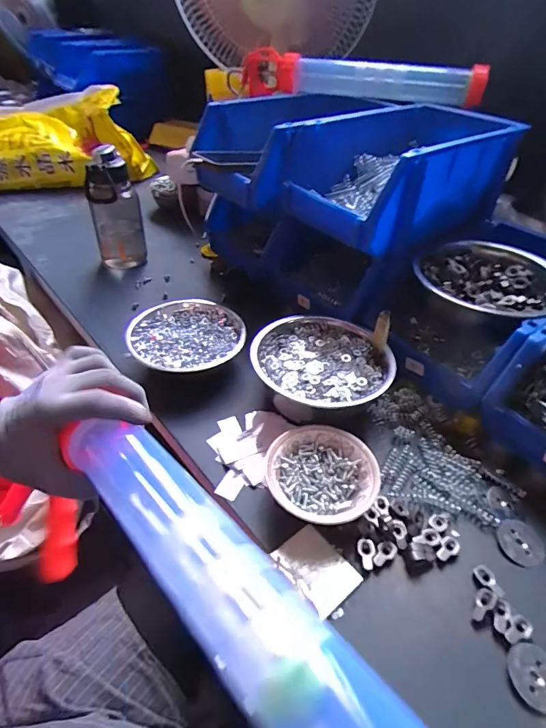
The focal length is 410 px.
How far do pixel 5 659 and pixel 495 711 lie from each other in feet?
1.627

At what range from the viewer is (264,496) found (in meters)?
0.469

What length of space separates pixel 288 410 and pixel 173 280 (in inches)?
16.20

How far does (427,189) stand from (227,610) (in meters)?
0.561

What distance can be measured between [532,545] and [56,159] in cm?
128.5

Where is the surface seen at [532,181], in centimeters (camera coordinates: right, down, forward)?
(88.4, -62.1, 139.6)

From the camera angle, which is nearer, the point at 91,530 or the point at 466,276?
the point at 466,276

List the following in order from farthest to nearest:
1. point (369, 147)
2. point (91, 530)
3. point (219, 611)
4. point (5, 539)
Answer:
point (91, 530) > point (369, 147) > point (5, 539) > point (219, 611)

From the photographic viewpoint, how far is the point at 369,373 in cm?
53.4

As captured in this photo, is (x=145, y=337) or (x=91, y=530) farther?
(x=91, y=530)

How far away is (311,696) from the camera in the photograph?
197mm

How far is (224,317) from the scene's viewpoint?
653 millimetres

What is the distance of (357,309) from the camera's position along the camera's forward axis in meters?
0.609

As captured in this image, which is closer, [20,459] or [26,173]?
[20,459]

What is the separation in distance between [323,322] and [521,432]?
0.291m

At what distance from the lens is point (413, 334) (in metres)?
0.647

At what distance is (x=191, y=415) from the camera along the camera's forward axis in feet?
1.812

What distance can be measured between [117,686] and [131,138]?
1193 millimetres

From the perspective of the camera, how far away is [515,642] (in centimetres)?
36.2

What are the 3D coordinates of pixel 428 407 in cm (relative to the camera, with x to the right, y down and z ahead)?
(21.7, 6.0, 57.0)

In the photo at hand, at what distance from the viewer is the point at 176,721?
1.475ft

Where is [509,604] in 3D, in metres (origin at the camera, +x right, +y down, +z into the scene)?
(0.222, 0.225, 0.384)

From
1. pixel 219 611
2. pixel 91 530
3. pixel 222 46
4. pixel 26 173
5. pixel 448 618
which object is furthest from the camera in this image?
pixel 26 173
